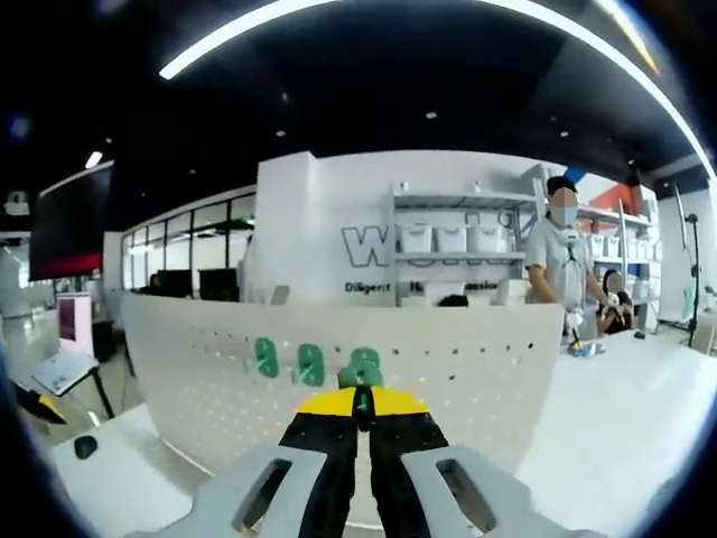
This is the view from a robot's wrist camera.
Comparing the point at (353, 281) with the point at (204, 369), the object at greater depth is the point at (353, 281).
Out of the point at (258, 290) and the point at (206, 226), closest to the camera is the point at (258, 290).
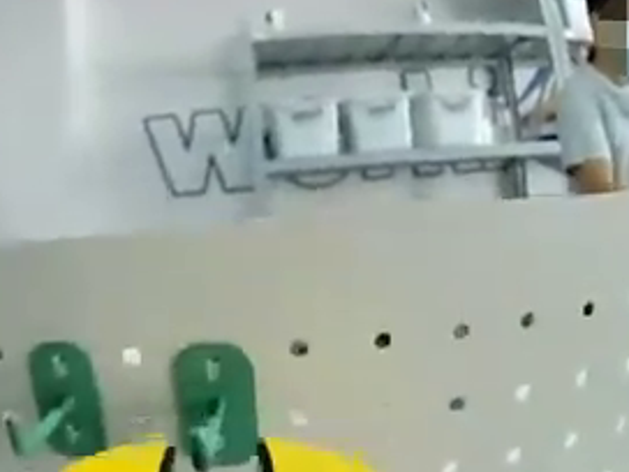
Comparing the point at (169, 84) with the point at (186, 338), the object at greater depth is the point at (169, 84).
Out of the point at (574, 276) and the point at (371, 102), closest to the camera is the point at (574, 276).
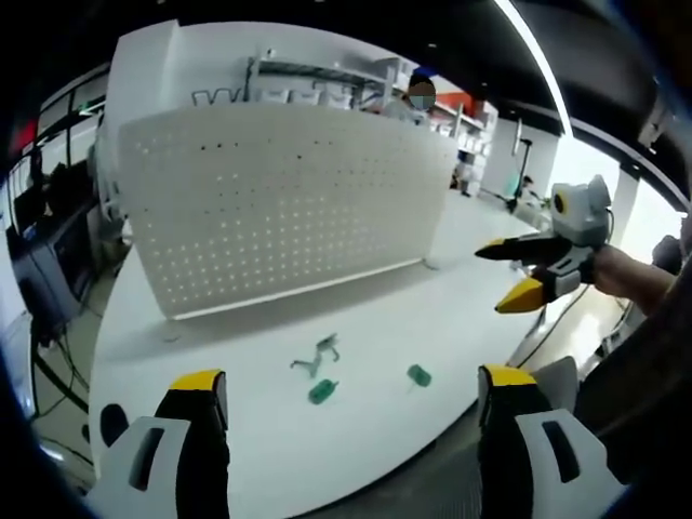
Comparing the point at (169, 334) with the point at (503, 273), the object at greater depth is the point at (503, 273).
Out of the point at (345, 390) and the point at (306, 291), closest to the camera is the point at (345, 390).
